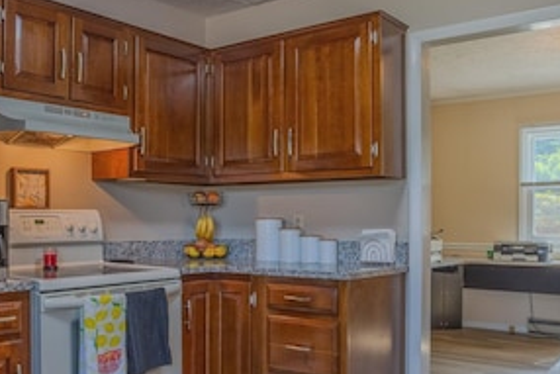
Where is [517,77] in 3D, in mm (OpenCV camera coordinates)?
(2109, -950, 6144)

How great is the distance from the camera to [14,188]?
9.83 feet

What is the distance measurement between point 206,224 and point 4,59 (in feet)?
5.19

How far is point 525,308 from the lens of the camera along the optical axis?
6535mm

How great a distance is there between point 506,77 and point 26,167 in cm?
456

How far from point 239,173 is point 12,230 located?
1.31 meters

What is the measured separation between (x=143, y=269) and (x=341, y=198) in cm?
125

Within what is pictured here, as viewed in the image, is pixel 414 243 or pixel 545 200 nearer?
pixel 414 243

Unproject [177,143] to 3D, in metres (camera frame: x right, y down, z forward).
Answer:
(-0.58, -0.23, 3.59)

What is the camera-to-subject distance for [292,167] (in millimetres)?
3463

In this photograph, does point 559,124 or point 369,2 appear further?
point 559,124

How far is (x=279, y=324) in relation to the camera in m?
3.09

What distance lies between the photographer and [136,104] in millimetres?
3364

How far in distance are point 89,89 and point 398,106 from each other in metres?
1.54

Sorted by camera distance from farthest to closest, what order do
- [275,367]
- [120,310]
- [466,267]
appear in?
[466,267] > [275,367] > [120,310]

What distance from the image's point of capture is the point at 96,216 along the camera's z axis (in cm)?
333

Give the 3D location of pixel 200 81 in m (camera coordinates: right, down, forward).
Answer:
(-0.47, -0.60, 3.78)

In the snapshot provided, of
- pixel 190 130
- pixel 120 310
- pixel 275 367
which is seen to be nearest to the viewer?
pixel 120 310

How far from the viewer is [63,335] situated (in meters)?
2.45

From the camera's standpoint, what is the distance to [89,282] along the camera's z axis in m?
2.54

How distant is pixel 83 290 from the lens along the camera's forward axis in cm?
252

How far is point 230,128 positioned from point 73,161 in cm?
92
